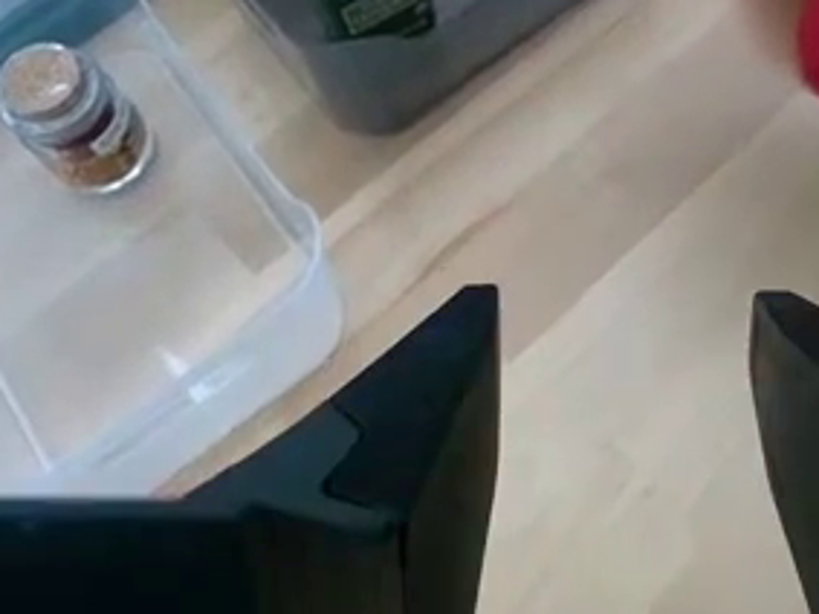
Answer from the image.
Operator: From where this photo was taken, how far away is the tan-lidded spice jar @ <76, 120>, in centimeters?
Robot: 35.0
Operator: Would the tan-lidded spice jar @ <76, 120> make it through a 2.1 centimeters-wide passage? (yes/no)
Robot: No
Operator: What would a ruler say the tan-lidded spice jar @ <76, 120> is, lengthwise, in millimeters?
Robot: 67
